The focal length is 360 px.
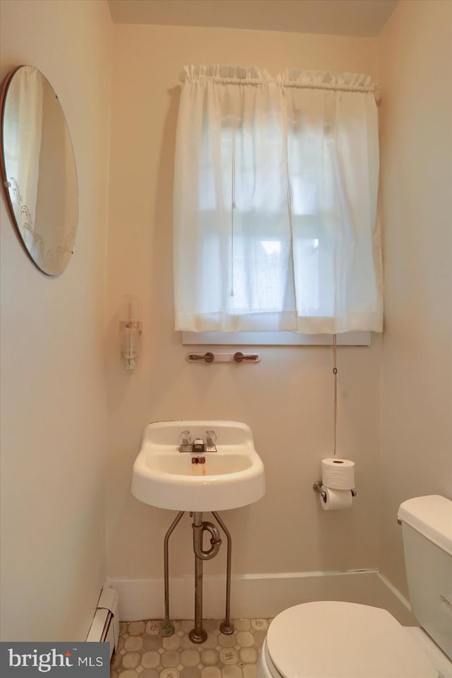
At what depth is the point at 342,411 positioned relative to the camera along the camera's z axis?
5.47ft

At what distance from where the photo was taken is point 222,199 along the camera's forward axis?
1.51 meters

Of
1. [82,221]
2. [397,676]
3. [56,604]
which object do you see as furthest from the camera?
[82,221]

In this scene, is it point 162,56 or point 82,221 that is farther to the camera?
point 162,56

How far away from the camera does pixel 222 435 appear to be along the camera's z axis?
1552 mm

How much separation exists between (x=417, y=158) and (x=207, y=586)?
1978 mm

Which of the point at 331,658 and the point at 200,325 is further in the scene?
the point at 200,325

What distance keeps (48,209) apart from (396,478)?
5.29 ft

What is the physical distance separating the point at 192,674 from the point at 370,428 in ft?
3.87

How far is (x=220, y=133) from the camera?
153cm

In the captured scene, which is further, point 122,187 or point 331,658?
point 122,187

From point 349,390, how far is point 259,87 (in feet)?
4.54

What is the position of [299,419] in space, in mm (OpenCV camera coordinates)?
(331, 363, 1653)

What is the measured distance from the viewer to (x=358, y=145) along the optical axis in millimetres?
1585

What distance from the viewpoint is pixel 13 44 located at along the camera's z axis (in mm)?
769

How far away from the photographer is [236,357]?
161 cm

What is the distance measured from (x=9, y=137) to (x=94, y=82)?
2.90 ft

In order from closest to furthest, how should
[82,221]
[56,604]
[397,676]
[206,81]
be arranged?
[397,676] → [56,604] → [82,221] → [206,81]

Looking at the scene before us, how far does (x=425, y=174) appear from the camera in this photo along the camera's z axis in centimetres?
137

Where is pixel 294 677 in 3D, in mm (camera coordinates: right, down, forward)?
(156, 768, 827)

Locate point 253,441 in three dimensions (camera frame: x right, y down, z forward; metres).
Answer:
(0.12, 0.45, 1.62)

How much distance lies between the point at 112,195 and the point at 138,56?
2.11 ft

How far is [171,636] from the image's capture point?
150cm
